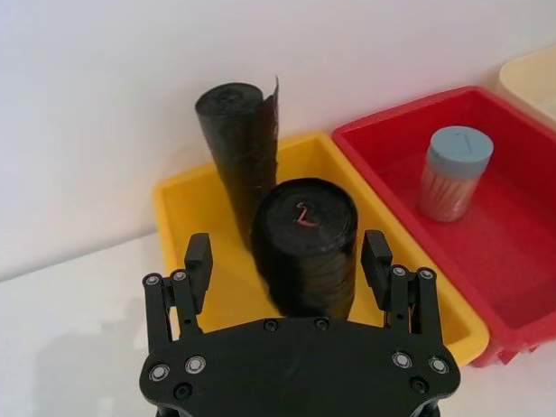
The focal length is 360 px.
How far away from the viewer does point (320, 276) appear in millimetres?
166

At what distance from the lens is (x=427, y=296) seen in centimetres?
14.2

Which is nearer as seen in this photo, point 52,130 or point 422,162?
point 52,130

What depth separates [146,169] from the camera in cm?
35.3

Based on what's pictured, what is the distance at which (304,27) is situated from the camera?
0.31m

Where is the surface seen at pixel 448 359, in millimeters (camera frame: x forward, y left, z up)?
(108, -52, -46)

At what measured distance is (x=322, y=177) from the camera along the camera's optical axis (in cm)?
38.5

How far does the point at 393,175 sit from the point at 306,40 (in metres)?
0.19

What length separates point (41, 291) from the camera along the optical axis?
36.1 cm

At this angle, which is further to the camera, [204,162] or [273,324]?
[204,162]

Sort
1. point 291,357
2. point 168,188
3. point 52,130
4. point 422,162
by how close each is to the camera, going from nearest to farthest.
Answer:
1. point 291,357
2. point 52,130
3. point 168,188
4. point 422,162

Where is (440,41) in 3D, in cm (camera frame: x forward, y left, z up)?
(36.1, -16.6, 17.0)

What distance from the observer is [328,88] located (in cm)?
35.6

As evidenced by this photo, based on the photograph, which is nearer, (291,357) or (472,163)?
(291,357)

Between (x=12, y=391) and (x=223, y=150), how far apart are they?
10.66 inches

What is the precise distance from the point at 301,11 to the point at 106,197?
256 millimetres

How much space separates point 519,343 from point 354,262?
12.8cm

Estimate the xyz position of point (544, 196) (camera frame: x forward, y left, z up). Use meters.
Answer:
(0.359, -0.272, 0.012)

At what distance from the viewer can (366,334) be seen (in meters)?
0.12

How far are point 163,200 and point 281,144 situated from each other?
131 mm

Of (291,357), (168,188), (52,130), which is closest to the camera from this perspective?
(291,357)

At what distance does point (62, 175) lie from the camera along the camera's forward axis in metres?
0.33

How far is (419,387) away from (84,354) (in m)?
0.31
